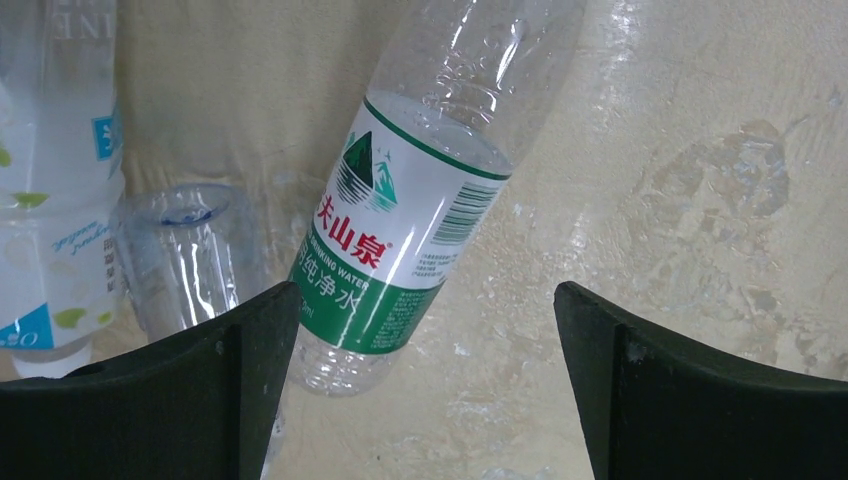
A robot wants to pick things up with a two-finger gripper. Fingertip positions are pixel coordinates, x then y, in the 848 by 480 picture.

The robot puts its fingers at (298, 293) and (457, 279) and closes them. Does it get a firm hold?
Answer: Yes

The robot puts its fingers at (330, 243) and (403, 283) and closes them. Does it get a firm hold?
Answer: No

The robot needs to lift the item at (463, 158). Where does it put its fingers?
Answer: [[285, 208], [458, 280]]

